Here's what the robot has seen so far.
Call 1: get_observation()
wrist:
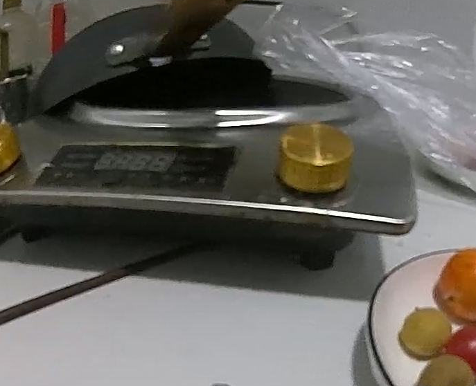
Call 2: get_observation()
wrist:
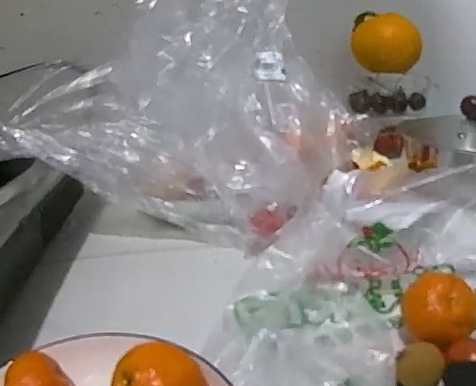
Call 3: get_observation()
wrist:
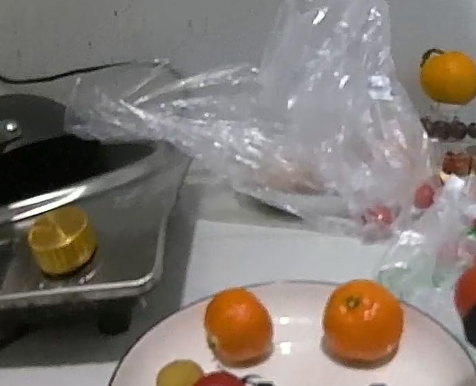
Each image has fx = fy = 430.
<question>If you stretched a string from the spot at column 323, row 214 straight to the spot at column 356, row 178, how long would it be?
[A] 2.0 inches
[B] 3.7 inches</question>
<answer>[A] 2.0 inches</answer>
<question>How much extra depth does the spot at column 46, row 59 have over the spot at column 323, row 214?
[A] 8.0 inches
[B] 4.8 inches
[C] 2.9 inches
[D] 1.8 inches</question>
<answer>[A] 8.0 inches</answer>
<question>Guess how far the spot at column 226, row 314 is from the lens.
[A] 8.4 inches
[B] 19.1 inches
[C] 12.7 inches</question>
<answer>[A] 8.4 inches</answer>
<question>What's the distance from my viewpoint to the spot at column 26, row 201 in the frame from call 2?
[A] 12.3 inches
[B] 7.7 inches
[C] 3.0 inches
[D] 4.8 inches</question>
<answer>[A] 12.3 inches</answer>
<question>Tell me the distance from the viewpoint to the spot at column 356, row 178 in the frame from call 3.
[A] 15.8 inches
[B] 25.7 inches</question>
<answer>[A] 15.8 inches</answer>
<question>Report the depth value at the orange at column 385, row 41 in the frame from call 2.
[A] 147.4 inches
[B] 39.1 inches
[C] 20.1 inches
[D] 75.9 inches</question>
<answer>[C] 20.1 inches</answer>
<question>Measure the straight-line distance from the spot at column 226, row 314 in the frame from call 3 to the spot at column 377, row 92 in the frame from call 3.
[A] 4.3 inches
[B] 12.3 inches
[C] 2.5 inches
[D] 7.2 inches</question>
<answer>[B] 12.3 inches</answer>
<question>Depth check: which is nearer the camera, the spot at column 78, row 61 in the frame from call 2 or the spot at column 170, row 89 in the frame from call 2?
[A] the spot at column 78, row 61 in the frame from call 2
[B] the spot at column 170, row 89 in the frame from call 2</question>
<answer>[B] the spot at column 170, row 89 in the frame from call 2</answer>
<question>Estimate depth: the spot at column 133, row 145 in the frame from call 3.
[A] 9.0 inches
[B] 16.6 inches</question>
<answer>[B] 16.6 inches</answer>
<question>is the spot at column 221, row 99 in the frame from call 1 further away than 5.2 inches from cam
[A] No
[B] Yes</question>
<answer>[B] Yes</answer>
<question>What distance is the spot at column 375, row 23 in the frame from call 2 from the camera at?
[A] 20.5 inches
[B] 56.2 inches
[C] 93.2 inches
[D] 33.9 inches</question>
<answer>[A] 20.5 inches</answer>
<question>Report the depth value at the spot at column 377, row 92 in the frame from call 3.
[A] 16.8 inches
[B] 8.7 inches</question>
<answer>[A] 16.8 inches</answer>
